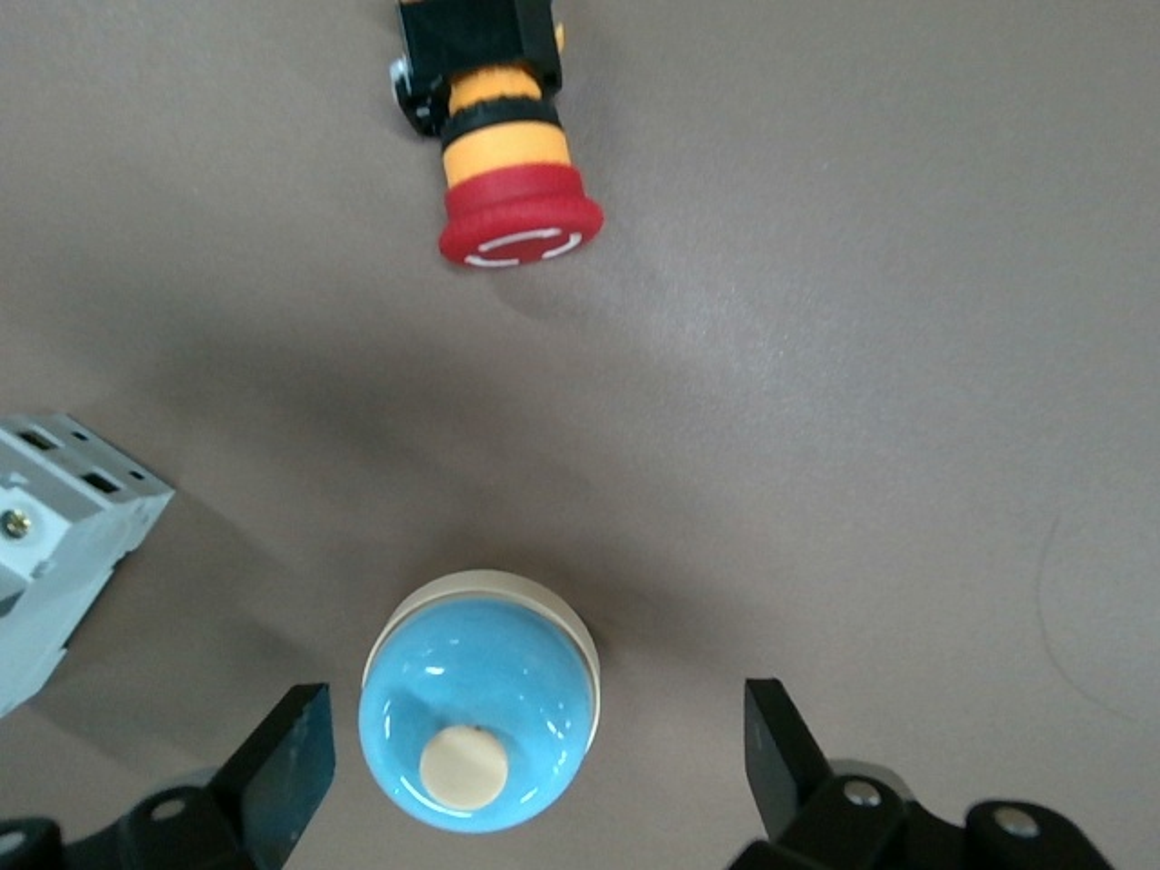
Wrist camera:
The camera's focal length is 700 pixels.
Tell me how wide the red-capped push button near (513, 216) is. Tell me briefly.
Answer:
I'd put it at 0.032 m.
